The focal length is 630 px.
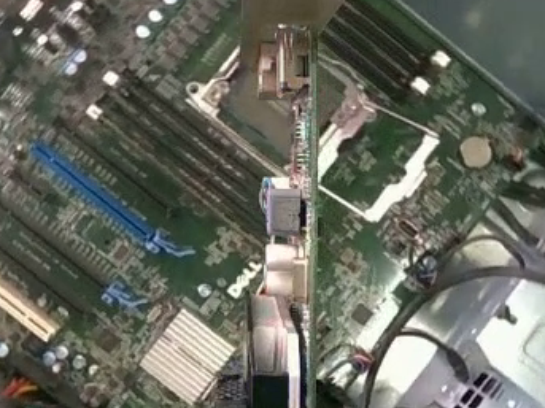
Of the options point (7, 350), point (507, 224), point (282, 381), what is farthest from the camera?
point (507, 224)

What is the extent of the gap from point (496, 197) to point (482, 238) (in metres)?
0.03

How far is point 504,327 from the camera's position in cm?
31.4

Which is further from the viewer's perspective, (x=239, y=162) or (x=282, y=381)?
(x=239, y=162)

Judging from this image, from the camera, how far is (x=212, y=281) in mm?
383

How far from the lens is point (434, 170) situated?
0.39 m

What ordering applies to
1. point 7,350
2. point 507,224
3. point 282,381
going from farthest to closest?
point 507,224 → point 7,350 → point 282,381

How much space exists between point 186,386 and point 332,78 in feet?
0.68

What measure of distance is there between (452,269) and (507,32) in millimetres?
145

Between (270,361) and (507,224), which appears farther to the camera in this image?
(507,224)

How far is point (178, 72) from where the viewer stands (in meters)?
0.38

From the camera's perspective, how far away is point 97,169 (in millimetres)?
379

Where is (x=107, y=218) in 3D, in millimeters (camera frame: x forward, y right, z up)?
(379, -101, -9)

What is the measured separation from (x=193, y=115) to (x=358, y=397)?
7.98 inches

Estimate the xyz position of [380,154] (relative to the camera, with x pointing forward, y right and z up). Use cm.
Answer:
(39.2, 6.7, 3.1)

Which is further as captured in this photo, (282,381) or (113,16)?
(113,16)

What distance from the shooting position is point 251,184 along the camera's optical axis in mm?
384

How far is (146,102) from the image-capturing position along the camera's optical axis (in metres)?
0.38

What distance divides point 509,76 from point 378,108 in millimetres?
81

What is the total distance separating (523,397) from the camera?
0.34 m

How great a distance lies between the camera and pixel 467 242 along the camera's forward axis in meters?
0.37

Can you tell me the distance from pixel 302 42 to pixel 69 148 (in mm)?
269

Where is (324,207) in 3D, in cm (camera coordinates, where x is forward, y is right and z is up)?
(38.9, 3.2, -0.2)
